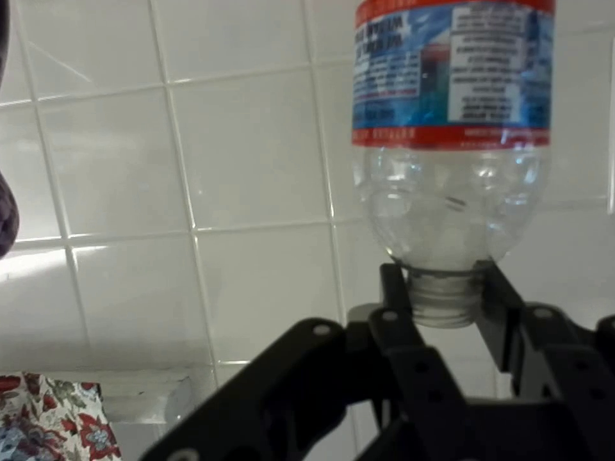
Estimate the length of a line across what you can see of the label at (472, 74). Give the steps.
Real size ≈ 5.8 cm
Endpoints: (354, 74), (551, 74)
Size in the image = 551 − 354 = 197 px
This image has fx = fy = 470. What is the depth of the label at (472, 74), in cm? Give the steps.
Distance = focal length × real size ÷ size in the image = 470 × 5.8 ÷ 197 = 13.8 cm
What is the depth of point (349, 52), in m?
0.307
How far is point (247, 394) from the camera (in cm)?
9.6
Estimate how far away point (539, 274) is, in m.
0.317
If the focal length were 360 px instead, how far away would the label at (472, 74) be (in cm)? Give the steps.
Distance = focal length × real size ÷ size in the image = 360 × 5.8 ÷ 197 = 10.6 cm
